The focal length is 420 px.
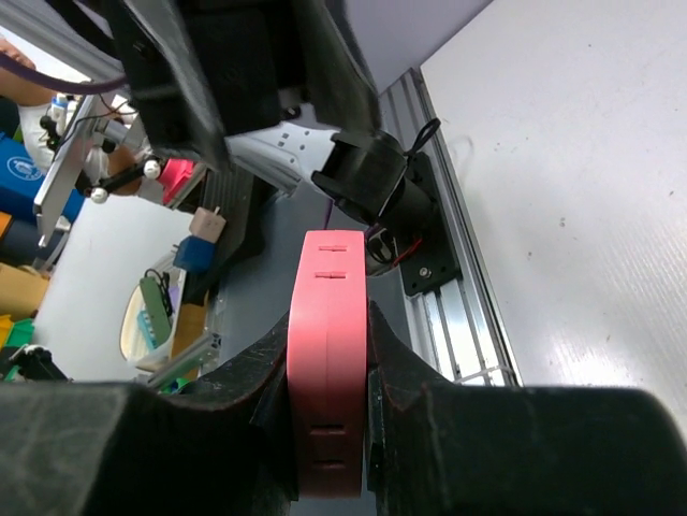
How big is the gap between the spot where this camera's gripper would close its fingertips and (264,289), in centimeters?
61.3

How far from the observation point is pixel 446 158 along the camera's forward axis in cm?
54.1

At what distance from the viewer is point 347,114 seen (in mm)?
155

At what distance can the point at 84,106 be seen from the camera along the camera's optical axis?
0.730m

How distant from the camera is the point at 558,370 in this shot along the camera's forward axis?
34.0cm

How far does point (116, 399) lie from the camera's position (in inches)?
1.31

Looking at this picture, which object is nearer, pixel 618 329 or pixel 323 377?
pixel 323 377

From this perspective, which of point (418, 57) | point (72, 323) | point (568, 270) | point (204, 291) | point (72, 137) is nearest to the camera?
point (568, 270)

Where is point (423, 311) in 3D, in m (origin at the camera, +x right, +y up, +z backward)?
(0.078, -0.060, -0.462)

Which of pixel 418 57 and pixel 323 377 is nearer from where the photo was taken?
pixel 323 377

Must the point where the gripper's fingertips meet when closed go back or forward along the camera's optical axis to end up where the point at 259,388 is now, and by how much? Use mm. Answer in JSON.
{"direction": "back", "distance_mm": 76}

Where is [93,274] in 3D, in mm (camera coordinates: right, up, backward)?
(-1102, -80, -1786)

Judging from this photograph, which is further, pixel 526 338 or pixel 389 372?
pixel 526 338

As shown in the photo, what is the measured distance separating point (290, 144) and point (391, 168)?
0.118 metres

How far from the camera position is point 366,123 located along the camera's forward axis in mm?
140

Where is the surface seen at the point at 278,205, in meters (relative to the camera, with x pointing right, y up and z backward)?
(-0.145, 0.099, -0.837)

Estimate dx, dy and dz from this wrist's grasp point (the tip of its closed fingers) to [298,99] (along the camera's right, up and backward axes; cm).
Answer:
(-2.0, 9.4, -5.5)

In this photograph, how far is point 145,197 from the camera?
1.477 meters

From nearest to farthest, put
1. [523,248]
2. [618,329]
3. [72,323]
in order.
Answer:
[618,329], [523,248], [72,323]

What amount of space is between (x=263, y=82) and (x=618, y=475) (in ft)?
0.632

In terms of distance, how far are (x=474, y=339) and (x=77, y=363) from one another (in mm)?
1577

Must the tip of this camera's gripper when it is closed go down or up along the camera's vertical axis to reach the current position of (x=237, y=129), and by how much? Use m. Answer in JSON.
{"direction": "up", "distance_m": 0.076}

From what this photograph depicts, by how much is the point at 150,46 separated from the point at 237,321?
64.7 cm

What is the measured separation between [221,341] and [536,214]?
1.949ft

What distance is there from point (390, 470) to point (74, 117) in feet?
2.892

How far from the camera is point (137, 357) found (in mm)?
1218

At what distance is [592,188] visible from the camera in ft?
1.250
